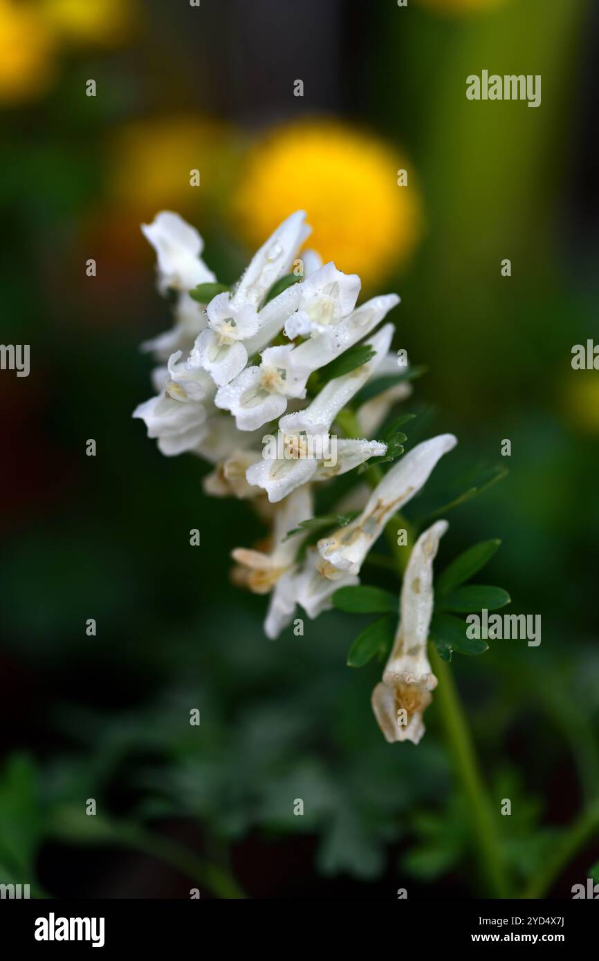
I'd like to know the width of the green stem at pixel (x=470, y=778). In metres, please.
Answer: Around 0.002 metres
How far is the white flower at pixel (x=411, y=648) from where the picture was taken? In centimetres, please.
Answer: Around 14.0 centimetres
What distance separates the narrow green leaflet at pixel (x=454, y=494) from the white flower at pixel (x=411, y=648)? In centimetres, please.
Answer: Around 1.7 centimetres
